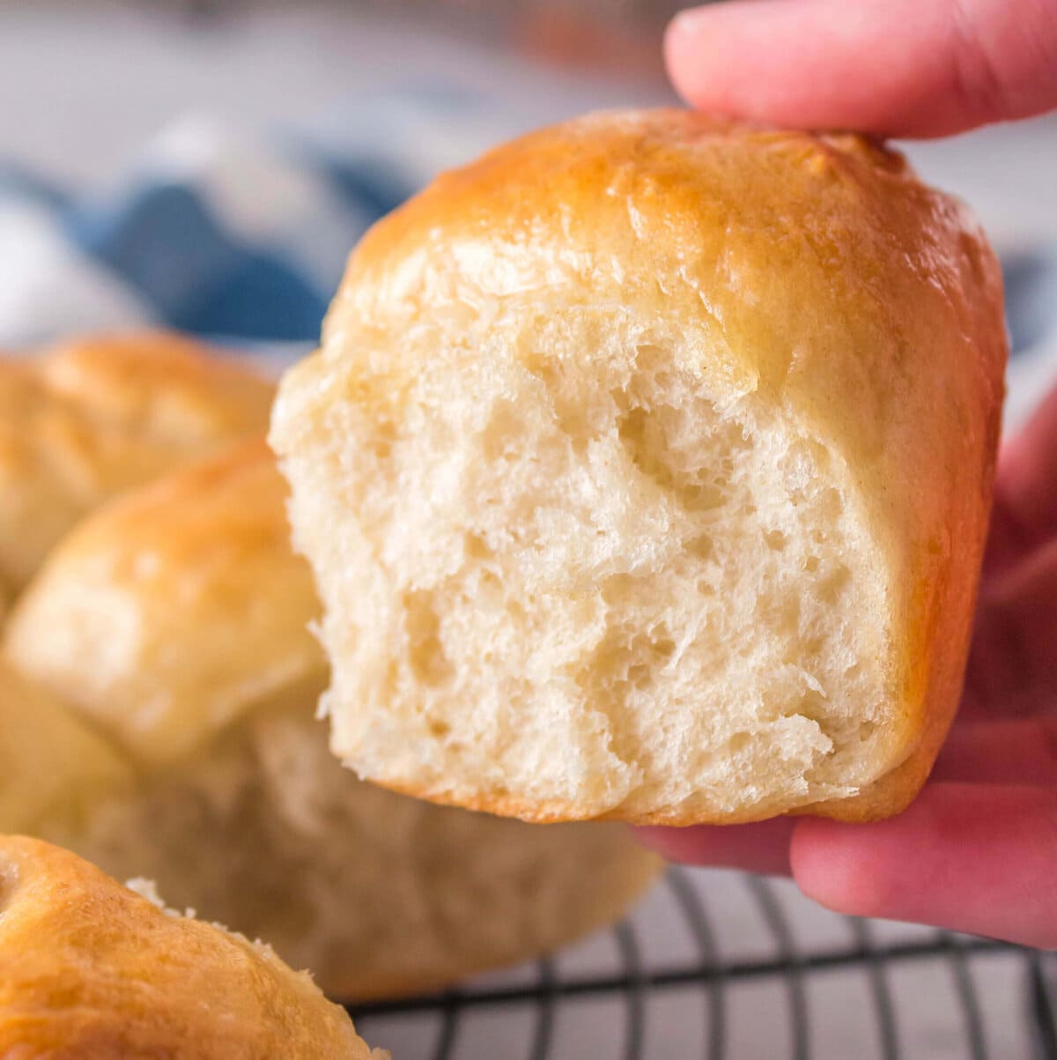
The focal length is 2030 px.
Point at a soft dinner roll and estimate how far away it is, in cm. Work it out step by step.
Pixel: (654, 477)
Endpoints: (378, 779), (913, 175)
Size in the image = sqrt((913 - 378)^2 + (779 - 175)^2) = 807 px
Physical size: about 7.3 cm
Depth = focal length * physical size / size in the image = 2030 * 7.3 / 807 = 18.4 cm
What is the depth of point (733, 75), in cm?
21.2
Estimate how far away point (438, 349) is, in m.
0.187
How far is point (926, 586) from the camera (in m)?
0.178
